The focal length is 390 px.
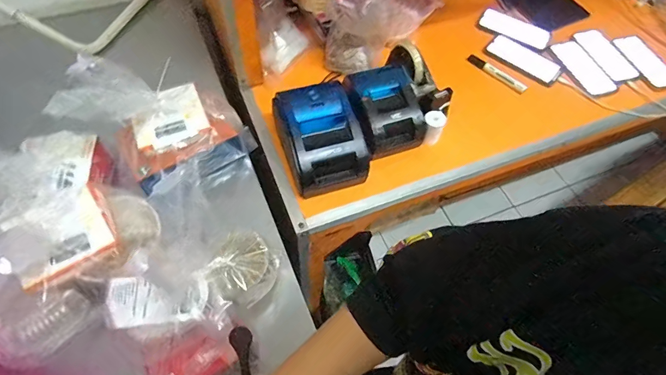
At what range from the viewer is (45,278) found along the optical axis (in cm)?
46.9

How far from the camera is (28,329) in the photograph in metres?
0.481

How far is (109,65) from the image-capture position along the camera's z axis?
0.840 m

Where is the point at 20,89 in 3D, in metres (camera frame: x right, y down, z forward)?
(-0.868, -0.272, 1.093)

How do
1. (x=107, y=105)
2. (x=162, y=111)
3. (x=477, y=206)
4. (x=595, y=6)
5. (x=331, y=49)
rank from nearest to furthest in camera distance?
(x=107, y=105), (x=162, y=111), (x=331, y=49), (x=595, y=6), (x=477, y=206)

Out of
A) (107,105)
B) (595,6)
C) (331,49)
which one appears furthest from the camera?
(595,6)

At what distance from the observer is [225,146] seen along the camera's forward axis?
0.652 m

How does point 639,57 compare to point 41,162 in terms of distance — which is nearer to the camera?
point 41,162

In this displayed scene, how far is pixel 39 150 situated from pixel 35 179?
2.45 inches

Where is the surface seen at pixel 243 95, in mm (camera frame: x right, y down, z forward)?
(-179, -185, 786)

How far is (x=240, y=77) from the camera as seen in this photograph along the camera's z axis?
785 millimetres

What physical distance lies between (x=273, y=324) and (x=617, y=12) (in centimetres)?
116.1

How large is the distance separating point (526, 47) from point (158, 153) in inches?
33.41

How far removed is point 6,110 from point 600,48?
1.536m

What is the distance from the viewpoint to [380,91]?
0.710 m

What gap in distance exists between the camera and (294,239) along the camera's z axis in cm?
64.9

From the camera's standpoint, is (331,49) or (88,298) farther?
(331,49)

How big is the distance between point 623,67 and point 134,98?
1023 millimetres

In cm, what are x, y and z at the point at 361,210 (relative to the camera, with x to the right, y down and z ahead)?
(5.0, 4.0, 68.0)

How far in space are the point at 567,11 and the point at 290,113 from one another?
2.886 ft

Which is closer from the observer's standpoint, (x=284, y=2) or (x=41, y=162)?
(x=41, y=162)

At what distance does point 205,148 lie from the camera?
0.626 metres

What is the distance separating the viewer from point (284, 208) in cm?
66.5
